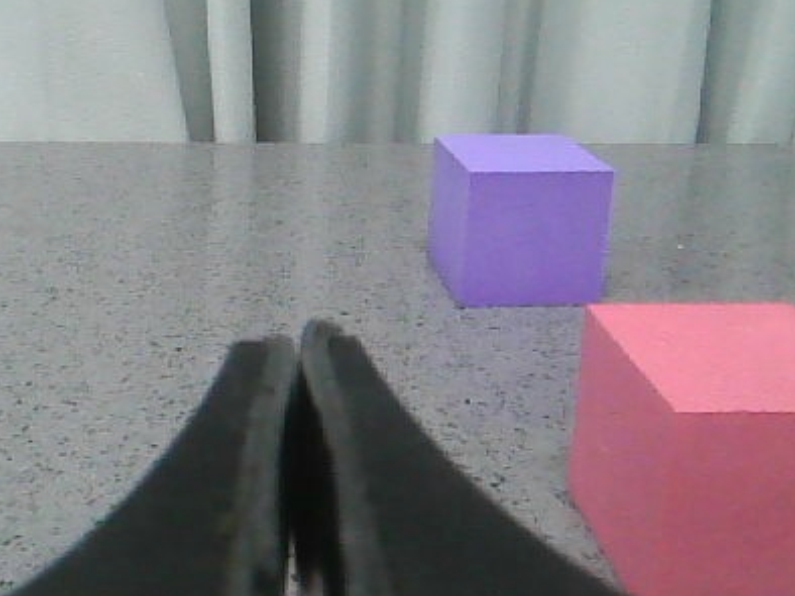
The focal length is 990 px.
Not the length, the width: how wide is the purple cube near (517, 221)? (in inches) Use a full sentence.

The real-world width of the purple cube near (517, 221) is close to 3.2 in.

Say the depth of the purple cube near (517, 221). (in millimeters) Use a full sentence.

The purple cube near (517, 221) appears at a camera distance of 408 mm.

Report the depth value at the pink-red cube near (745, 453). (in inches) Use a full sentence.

From the viewpoint of this photo, the pink-red cube near (745, 453) is 8.9 in away.

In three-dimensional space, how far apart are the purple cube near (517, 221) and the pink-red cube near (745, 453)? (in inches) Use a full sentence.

In the real scene, the purple cube near (517, 221) and the pink-red cube near (745, 453) are separated by 7.3 in, point to point.

